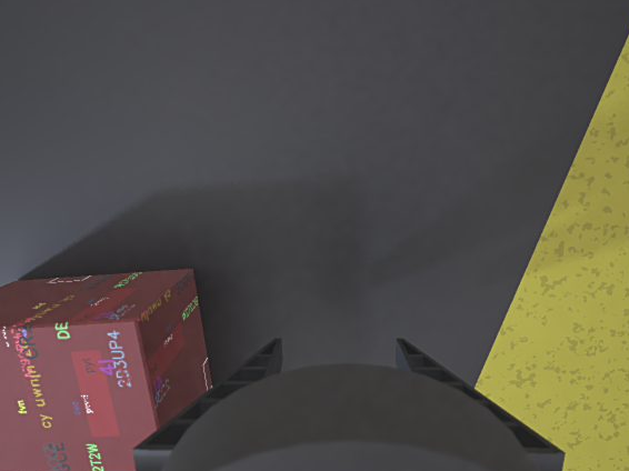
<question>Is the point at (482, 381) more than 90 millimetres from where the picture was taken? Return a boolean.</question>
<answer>True</answer>
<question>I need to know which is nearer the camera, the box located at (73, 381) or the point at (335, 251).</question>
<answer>box located at (73, 381)</answer>
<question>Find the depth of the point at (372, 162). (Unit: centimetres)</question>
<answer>16.5</answer>
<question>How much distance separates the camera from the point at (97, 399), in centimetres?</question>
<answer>13.2</answer>
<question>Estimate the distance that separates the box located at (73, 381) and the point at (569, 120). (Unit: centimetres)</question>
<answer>20.7</answer>
